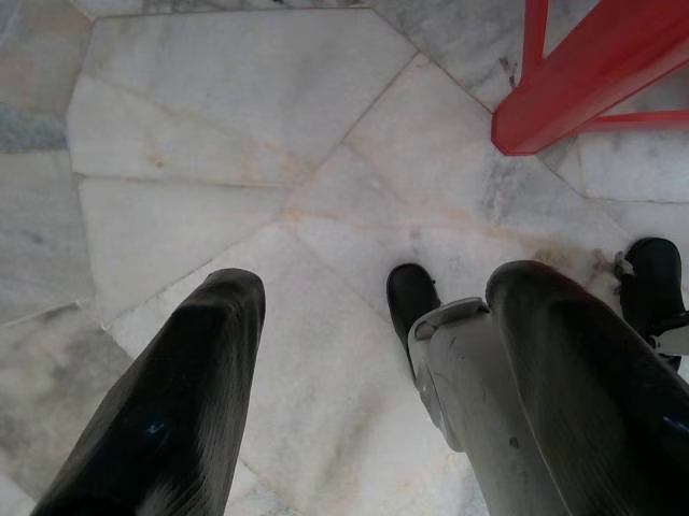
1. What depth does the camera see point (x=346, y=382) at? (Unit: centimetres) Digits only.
64.1
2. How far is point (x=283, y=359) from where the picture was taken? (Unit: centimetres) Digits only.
65.0
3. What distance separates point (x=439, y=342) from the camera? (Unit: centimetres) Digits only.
29.9
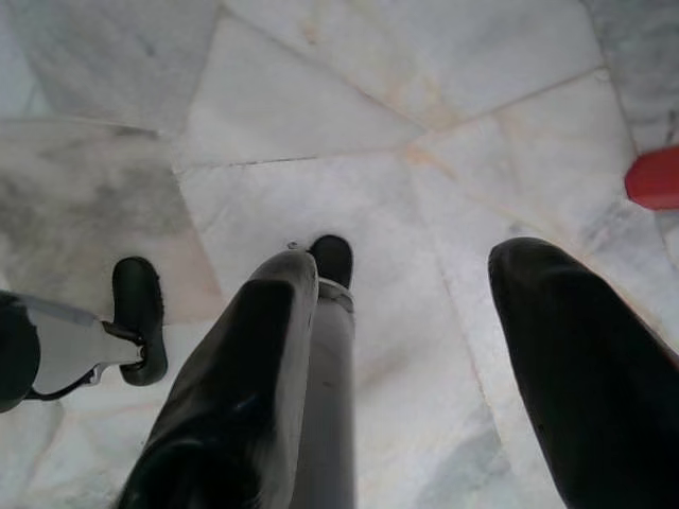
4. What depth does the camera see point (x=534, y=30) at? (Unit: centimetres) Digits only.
59.0
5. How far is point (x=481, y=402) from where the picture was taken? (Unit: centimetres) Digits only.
62.6
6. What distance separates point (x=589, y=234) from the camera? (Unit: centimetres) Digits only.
61.4
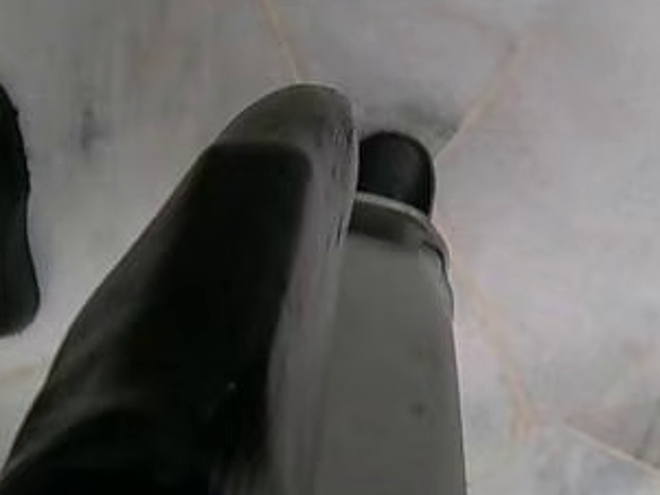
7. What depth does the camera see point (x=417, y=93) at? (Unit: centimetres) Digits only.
61.4
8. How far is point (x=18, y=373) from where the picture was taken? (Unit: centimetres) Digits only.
70.0
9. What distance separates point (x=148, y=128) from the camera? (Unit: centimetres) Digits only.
64.3
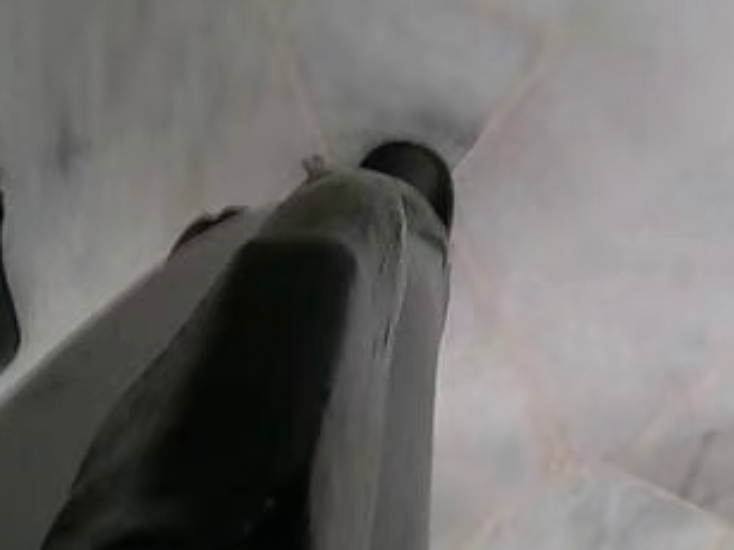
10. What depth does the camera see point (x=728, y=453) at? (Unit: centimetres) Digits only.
62.6
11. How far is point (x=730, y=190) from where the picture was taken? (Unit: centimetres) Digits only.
59.5
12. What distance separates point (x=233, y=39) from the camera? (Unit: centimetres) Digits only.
61.3
